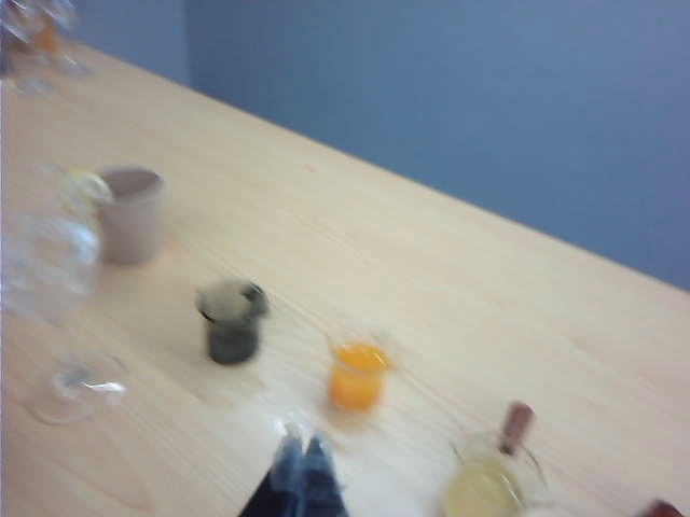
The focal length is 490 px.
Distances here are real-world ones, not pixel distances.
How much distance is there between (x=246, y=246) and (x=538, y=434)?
0.379m

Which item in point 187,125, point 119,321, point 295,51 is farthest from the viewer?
point 295,51

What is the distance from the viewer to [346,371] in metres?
0.406

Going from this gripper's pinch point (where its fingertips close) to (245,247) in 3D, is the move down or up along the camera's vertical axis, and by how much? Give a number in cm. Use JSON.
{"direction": "up", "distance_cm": 4.9}

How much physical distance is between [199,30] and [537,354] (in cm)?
243.1

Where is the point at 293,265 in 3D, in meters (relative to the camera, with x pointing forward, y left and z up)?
(0.586, 0.069, -0.010)

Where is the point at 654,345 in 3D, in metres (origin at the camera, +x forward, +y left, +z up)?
(0.551, -0.340, -0.099)

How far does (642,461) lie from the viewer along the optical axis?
1.410 feet

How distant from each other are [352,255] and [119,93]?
615 mm

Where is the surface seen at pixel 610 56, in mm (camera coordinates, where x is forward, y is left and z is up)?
(1406, -741, 573)

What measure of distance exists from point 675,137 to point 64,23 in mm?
1544

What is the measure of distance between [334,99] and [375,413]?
1.826m

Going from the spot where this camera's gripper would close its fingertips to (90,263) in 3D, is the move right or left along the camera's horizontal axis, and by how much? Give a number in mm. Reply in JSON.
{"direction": "left", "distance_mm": 164}

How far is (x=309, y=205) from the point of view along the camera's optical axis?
69.6 centimetres

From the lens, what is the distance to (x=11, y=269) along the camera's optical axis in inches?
11.81

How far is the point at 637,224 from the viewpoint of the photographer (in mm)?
1565

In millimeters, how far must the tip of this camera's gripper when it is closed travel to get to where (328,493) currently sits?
16

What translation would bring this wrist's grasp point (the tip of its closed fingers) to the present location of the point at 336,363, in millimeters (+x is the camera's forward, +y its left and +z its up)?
(318, 3, -53)

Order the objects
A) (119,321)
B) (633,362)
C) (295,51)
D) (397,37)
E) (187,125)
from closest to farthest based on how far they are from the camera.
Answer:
(119,321)
(633,362)
(187,125)
(397,37)
(295,51)

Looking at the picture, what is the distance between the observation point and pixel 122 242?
0.521m

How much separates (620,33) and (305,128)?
1.305m

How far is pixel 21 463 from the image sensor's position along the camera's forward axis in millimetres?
362

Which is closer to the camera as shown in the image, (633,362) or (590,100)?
(633,362)

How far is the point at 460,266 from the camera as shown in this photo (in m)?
0.625

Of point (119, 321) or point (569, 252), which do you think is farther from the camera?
point (569, 252)

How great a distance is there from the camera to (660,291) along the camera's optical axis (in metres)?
0.632

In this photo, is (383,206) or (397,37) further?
(397,37)
